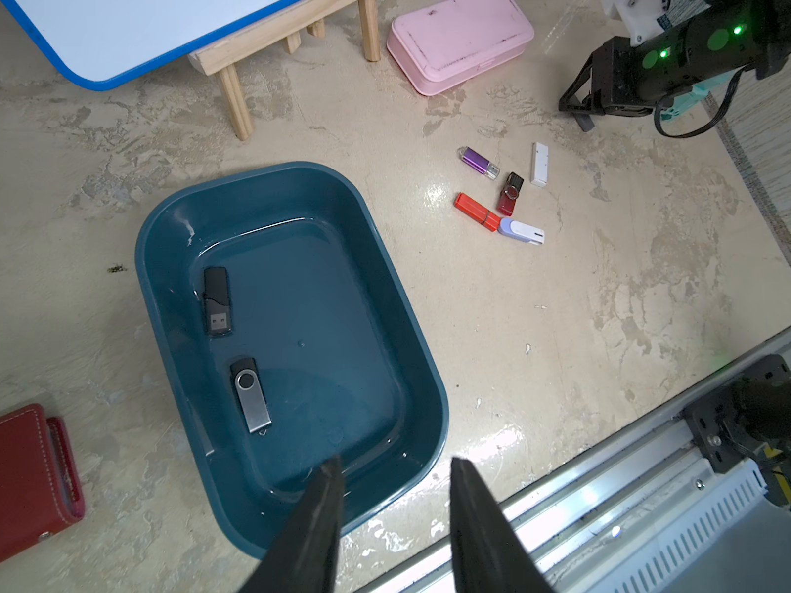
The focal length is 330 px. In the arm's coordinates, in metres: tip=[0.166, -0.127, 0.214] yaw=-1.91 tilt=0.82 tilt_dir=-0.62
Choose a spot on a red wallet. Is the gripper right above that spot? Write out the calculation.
Red wallet: pixel (11, 488)
Spot straight below the gripper: (335, 428)
Gap right in the picture ≈ -0.199 m
Gap up in the picture ≈ -0.028 m
Picture right, in the arm's axes = (cos(yaw), sin(yaw)) = (cos(-1.91), sin(-1.91)) = (-0.333, -0.943)
Picture up, in the arm's axes = (-sin(yaw), cos(yaw)) = (0.943, -0.333)
Move = gap right × picture right + gap up × picture up = -0.199 × (-0.333, -0.943) + (-0.028) × (0.943, -0.333) = (0.040, 0.197) m
Goal = tip + move = (0.166, -0.127) + (0.040, 0.197) = (0.206, 0.070) m
Length of the move = √(0.040² + 0.197²) = 0.201 m
Lined up (within 0.02 m)? 0.201 ≥ 0.02, so no
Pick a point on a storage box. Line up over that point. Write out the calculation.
Storage box: pixel (456, 38)
Spot straight below the gripper: (335, 428)
Gap right in the picture ≈ 0.114 m
Gap up in the picture ≈ 0.403 m
Picture right, in the arm's axes = (cos(yaw), sin(yaw)) = (cos(-1.91), sin(-1.91)) = (-0.333, -0.943)
Picture up, in the arm's axes = (-sin(yaw), cos(yaw)) = (0.943, -0.333)
Move = gap right × picture right + gap up × picture up = 0.114 × (-0.333, -0.943) + 0.403 × (0.943, -0.333) = (0.342, -0.242) m
Goal = tip + move = (0.166, -0.127) + (0.342, -0.242) = (0.508, -0.369) m
Length of the move = √(0.342² + (-0.242)²) = 0.419 m
Lined up to begin with (within 0.02 m)? 0.419 ≥ 0.02, so no
